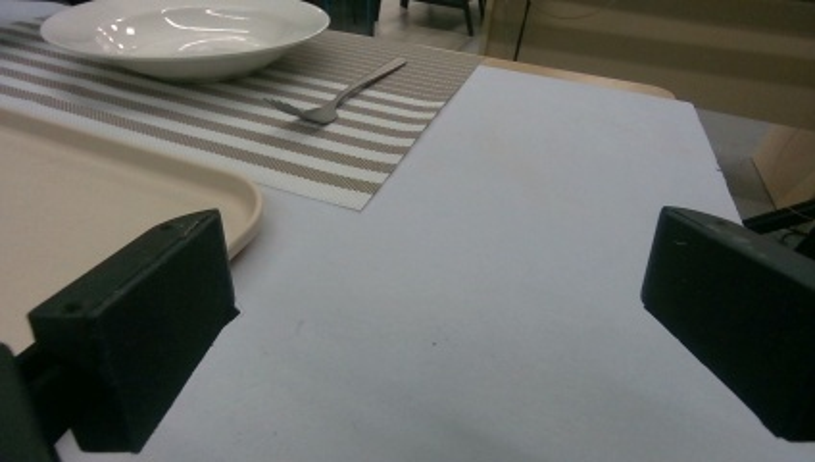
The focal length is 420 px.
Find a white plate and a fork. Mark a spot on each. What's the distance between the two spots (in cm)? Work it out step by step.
White plate: pixel (197, 41), depth ~ 38.8 cm
Fork: pixel (321, 114), depth ~ 29.4 cm
Difference in the image plane ~ 16.6 cm
Depth difference = 38.8 - 29.4 = 9.4 cm
Straight-line distance = sqrt(difference in the image plane**2 + depth difference**2) = sqrt(16.6**2 + 9.4**2) = 19.1 cm
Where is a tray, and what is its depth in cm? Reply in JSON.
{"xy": [91, 187], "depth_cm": 21.0}
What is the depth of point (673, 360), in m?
0.15
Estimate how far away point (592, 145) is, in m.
0.28
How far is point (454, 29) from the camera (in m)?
3.28
